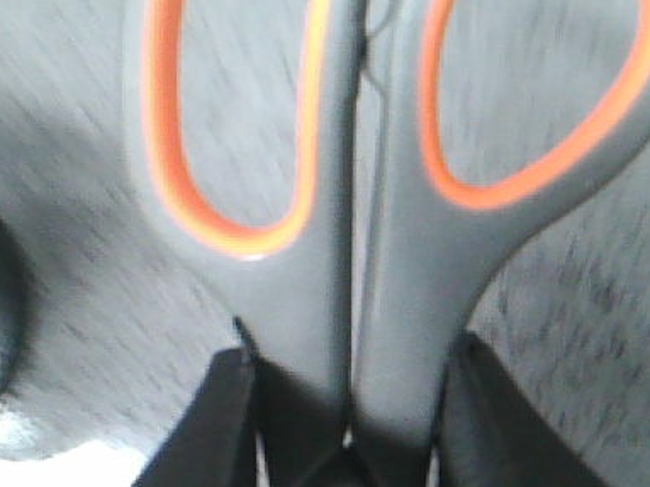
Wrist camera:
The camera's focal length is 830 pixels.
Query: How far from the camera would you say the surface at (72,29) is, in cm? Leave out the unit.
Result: 25.2
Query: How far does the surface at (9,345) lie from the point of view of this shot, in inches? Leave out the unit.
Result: 9.0
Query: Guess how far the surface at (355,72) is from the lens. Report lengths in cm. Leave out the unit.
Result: 9.9
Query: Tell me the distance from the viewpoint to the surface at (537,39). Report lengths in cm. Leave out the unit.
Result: 23.7
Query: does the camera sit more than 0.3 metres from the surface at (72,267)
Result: no
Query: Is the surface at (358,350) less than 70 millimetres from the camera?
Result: no
